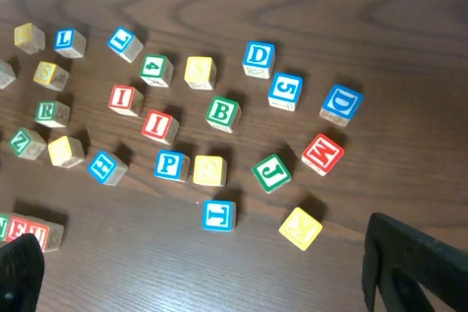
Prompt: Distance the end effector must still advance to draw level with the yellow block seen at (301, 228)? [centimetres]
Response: 16.9

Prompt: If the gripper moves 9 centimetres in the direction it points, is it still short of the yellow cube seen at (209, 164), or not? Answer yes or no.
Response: Yes.

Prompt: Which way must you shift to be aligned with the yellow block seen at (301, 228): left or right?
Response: right

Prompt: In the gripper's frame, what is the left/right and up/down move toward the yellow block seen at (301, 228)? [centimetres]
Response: 10.3 to the right, 13.9 down

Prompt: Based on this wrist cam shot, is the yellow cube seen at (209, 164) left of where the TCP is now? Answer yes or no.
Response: No.

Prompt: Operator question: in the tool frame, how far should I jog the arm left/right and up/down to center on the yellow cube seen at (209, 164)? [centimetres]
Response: 1.7 to the right, 10.3 down

